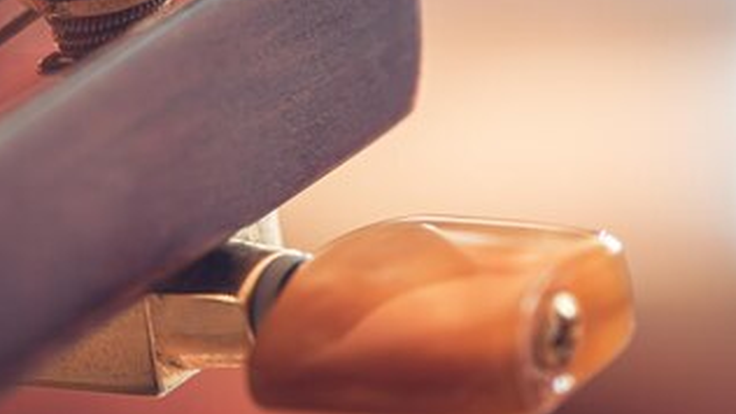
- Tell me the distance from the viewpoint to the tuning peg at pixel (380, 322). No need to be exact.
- About 16 cm.
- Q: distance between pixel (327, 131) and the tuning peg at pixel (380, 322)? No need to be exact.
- About 2 cm.
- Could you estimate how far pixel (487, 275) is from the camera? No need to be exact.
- About 16 cm.
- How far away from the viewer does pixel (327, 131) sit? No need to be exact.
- About 18 cm.
